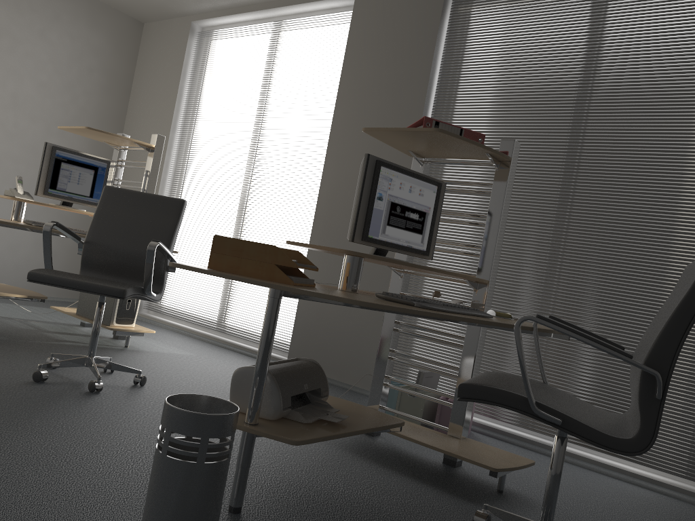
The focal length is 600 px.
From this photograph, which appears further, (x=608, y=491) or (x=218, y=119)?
(x=218, y=119)

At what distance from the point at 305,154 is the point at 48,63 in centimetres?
274

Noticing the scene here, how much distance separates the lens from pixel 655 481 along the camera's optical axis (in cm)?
307

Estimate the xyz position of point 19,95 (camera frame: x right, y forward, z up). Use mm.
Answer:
(-2976, 5458, 1499)

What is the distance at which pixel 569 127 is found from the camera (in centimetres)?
362

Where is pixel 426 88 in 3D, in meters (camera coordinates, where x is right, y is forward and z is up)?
(0.55, 4.17, 1.19)

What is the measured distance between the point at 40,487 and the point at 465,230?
286cm

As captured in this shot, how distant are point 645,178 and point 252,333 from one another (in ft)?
10.2

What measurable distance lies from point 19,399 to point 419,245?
6.19 ft

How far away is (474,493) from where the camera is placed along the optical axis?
8.19ft

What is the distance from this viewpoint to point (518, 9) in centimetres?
392

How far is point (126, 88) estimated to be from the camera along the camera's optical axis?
6.28 m

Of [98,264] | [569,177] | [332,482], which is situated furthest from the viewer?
[569,177]

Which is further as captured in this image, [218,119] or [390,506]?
[218,119]

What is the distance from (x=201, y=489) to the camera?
160 cm

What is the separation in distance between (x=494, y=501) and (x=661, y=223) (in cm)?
182

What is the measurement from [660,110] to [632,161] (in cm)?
30

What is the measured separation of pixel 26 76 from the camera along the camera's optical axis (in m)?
5.49

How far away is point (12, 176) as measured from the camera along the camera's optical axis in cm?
551

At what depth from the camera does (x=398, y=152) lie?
13.9 feet

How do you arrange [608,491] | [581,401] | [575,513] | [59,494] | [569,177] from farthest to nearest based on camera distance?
1. [569,177]
2. [608,491]
3. [575,513]
4. [581,401]
5. [59,494]

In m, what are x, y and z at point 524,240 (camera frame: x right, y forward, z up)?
(1.09, 3.70, 0.12)

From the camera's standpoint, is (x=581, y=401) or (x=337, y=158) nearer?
(x=581, y=401)
